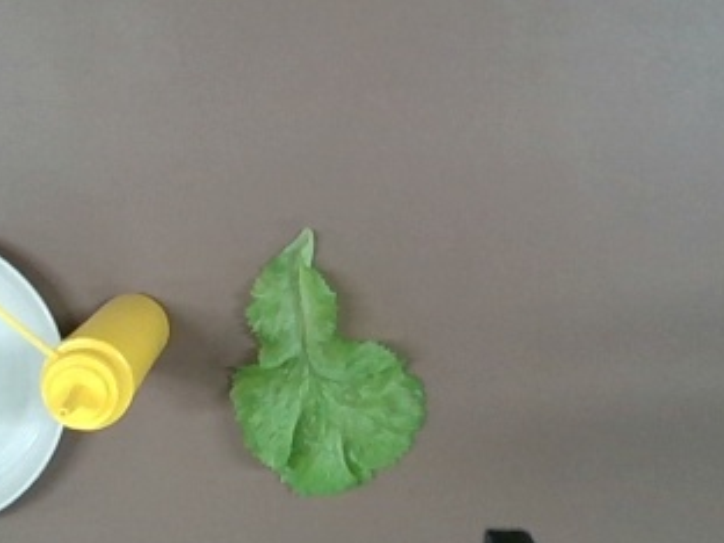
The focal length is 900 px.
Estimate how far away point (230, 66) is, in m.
0.57
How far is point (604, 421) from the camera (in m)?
0.59
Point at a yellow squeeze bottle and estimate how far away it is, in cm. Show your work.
Pixel: (103, 360)
Edges: (75, 330), (136, 390)
Size in the image = √((136 − 75)² + (390 − 330)²) = 86 px
True size ≈ 4.4 cm
Depth = focal length × true size ÷ size in the image = 900 × 4.4 ÷ 86 = 46.0 cm
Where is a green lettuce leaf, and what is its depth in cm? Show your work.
Pixel: (330, 407)
Edges: (251, 301), (375, 472)
Size in the image = √((375 − 251)² + (472 − 301)²) = 211 px
True size ≈ 13.8 cm
Depth = focal length × true size ÷ size in the image = 900 × 13.8 ÷ 211 = 58.9 cm
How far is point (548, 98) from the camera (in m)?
0.57
